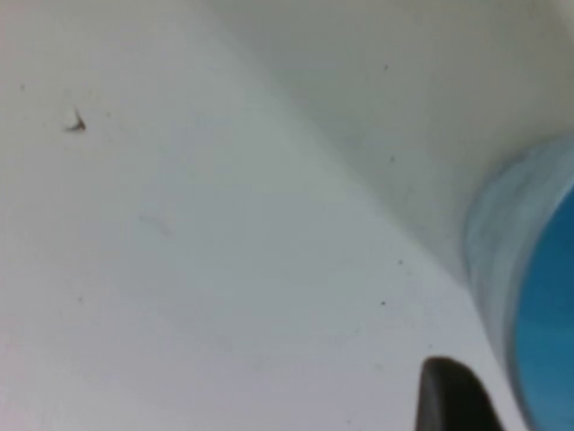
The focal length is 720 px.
Q: distance between the spot at pixel (375, 418) and the cup at pixel (567, 274)? Answer in millimetres. 69
Q: distance between the spot at pixel (60, 179) and the spot at pixel (250, 201)? Answer in millimetres. 56
Q: distance between the spot at pixel (563, 261) and the spot at pixel (34, 229)? Answer in millimetres. 153
Q: distance between the spot at pixel (546, 252) and the spot at pixel (171, 403)? Answer in millimetres. 118
Tell me the distance from the camera to the cup at pixel (567, 274). Answer in millimetres. 208
How far into the scene is the spot at pixel (250, 201), counting from the camera? Answer in millimetres. 209
